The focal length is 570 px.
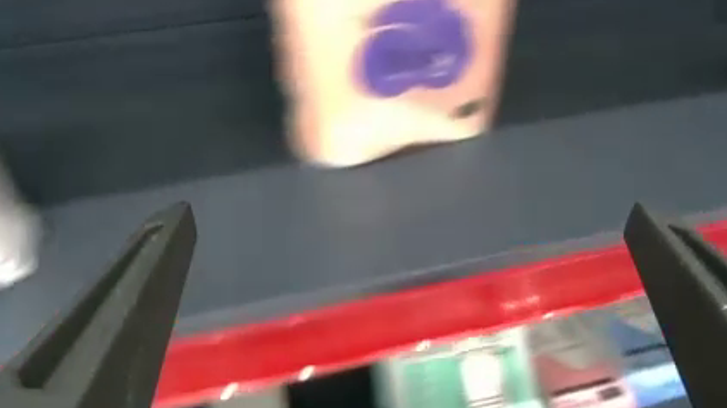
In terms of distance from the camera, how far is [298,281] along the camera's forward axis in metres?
0.349

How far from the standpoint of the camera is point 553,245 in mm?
368

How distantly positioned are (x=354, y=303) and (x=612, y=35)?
0.436m

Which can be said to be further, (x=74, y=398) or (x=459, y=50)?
(x=459, y=50)

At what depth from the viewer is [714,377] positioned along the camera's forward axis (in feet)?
0.313

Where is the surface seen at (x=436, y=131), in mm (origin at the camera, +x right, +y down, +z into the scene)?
(55, -53, 430)

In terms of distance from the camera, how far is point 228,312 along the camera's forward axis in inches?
13.03

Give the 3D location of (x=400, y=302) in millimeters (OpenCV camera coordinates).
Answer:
(23, 60, 346)

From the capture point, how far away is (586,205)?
0.395 meters

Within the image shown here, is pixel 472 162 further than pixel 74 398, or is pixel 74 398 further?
pixel 472 162

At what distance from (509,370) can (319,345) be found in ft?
1.261

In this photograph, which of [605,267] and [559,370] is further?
[559,370]

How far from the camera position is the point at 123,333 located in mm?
91

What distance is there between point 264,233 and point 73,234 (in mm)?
130

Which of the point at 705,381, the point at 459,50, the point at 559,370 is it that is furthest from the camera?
the point at 559,370

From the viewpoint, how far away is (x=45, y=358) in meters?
0.084

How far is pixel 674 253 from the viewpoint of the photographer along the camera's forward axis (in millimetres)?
109

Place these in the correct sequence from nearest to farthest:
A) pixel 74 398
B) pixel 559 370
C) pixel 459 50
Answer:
1. pixel 74 398
2. pixel 459 50
3. pixel 559 370

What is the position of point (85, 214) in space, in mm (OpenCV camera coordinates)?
(-195, 8, 404)

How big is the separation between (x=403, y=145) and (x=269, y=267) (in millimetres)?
140

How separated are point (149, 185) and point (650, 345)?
637mm

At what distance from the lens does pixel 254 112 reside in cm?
49.5

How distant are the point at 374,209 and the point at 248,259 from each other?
0.303ft
